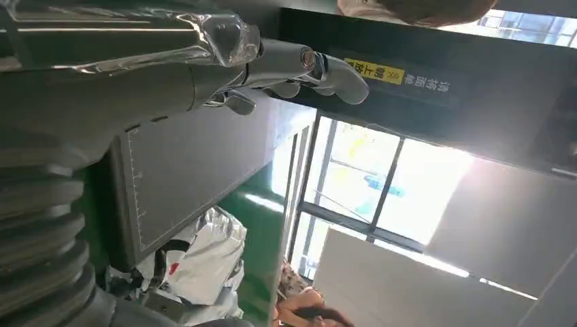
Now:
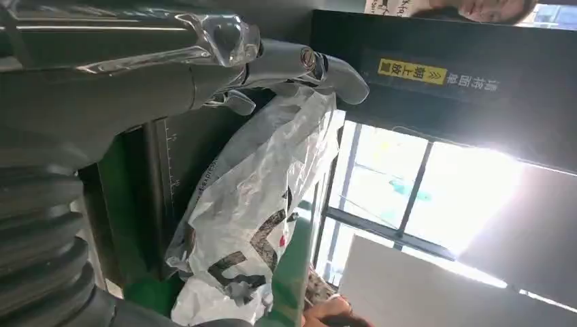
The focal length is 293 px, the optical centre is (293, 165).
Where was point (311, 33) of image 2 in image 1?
[279, 31]
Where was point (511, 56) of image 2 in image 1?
[463, 61]
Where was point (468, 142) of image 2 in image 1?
[425, 140]
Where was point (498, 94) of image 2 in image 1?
[451, 95]
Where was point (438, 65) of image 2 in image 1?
[397, 65]
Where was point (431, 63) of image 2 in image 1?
[391, 64]
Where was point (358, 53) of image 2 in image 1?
[325, 52]
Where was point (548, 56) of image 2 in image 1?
[494, 63]
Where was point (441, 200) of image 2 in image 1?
[412, 195]
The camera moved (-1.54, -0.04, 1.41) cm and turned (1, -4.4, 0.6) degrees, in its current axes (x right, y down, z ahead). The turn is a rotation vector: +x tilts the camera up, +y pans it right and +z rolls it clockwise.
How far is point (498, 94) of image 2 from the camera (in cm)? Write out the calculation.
Match in image 1: (451, 95)
Lens distortion: small
Corrected for the turn = (451, 95) rotated by (-1, 4.4, -0.6) degrees = (480, 95)
Parallax in x = 480 - 498 = -18 px
Pixels from centre = 480 - 293 = 187 px
Depth = (focal length * move right - pixels from centre * move ahead) / parallax = (293 * (-1.54) - 187 * 1.41) / (-18) = (-451.22 - 263.67) / (-18) = -714.89 / (-18) = 39.7 cm
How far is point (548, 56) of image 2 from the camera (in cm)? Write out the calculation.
Match in image 1: (494, 63)
Lens distortion: small
Corrected for the turn = (494, 63) rotated by (-1, 4.4, -0.6) degrees = (526, 61)
Parallax in x = 526 - 548 = -22 px
Pixels from centre = 526 - 293 = 233 px
Depth = (focal length * move right - pixels from centre * move ahead) / parallax = (293 * (-1.54) - 233 * 1.41) / (-22) = (-451.22 - 328.53) / (-22) = -779.75 / (-22) = 35.4 cm
